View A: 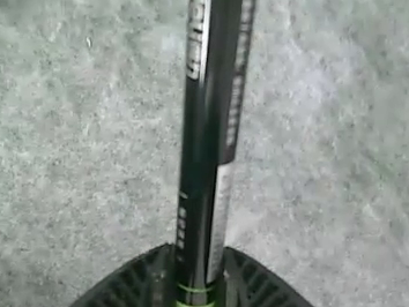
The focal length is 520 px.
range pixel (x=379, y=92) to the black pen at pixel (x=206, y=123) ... 11.1 cm
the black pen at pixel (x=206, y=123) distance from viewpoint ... 10.2 cm
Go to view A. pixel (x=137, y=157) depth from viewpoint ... 20.2 cm
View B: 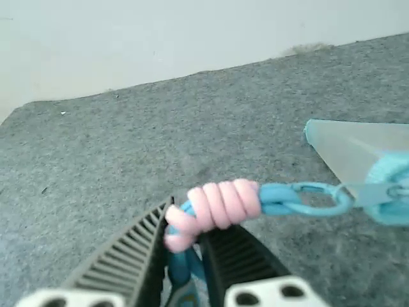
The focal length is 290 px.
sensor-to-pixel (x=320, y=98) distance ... 34.6 cm
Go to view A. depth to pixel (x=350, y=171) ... 20.0 cm
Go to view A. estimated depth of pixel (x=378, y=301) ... 21.6 cm
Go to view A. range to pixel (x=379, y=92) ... 19.1 cm
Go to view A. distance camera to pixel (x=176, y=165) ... 20.2 cm
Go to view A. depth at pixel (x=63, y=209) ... 21.0 cm
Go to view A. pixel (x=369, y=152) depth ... 19.7 cm
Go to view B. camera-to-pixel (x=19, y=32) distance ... 43.1 cm
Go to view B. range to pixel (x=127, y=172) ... 33.3 cm
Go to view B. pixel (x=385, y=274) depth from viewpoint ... 19.8 cm
